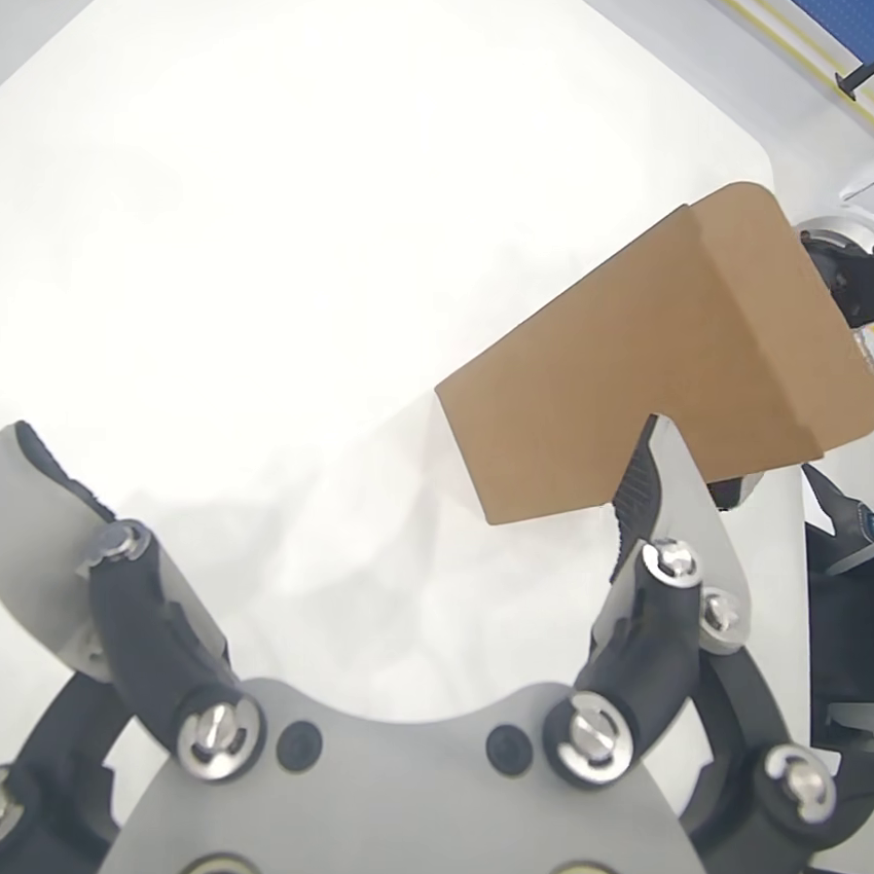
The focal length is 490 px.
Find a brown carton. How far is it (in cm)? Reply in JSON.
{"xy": [711, 325], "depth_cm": 14.8}
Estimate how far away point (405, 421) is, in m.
0.264
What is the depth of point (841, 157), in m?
2.129
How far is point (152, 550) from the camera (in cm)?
8.4
